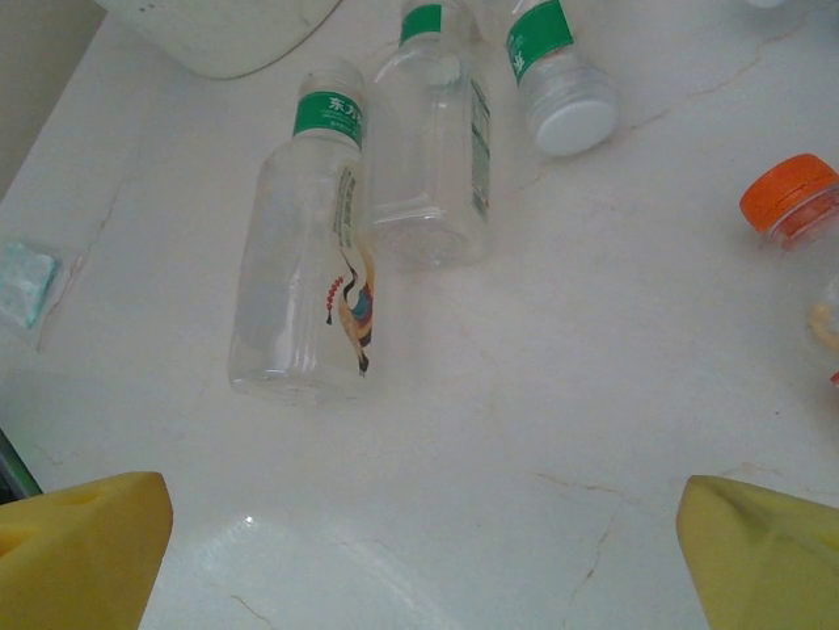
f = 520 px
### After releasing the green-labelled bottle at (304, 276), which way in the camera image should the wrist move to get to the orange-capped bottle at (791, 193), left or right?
right

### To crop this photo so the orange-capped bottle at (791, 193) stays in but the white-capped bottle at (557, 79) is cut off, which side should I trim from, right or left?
left

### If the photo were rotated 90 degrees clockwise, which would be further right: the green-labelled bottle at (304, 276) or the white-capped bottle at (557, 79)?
the white-capped bottle

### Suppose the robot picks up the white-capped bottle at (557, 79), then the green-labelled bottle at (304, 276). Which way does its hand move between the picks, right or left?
left

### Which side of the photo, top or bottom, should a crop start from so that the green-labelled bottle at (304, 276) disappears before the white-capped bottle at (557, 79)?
bottom

